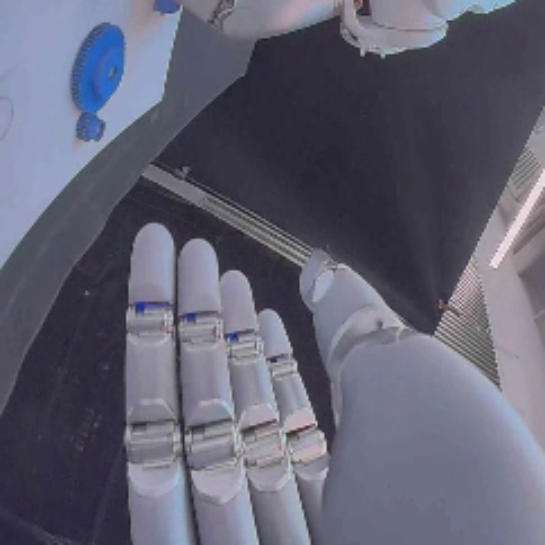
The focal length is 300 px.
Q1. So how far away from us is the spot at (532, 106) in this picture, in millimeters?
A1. about 992 millimeters

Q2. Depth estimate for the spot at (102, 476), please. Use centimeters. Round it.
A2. about 67 centimeters

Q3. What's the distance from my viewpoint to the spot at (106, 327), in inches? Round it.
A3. about 32 inches

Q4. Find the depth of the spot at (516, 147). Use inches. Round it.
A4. about 42 inches

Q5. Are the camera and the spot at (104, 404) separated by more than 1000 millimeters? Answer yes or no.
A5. no

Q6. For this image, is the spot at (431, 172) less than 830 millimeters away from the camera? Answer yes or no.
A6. no

